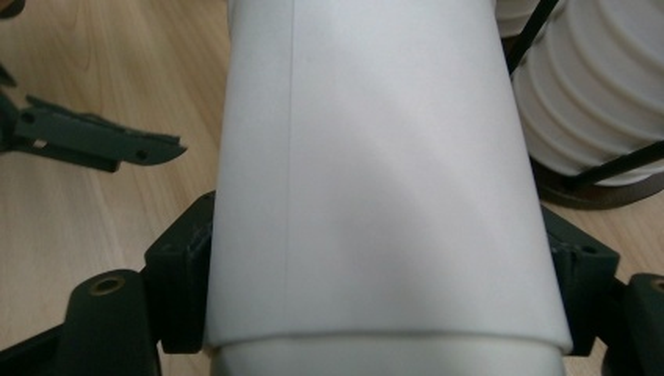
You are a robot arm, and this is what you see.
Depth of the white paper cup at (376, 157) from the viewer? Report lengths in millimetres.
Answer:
55 mm.
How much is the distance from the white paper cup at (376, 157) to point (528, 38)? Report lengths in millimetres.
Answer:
145 mm.
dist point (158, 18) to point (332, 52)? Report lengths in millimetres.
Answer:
229 mm.
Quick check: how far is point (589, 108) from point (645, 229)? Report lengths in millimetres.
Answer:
87 mm.
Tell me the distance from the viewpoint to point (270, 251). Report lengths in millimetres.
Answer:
55 mm.
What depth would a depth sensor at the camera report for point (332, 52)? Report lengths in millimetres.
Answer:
61 mm.
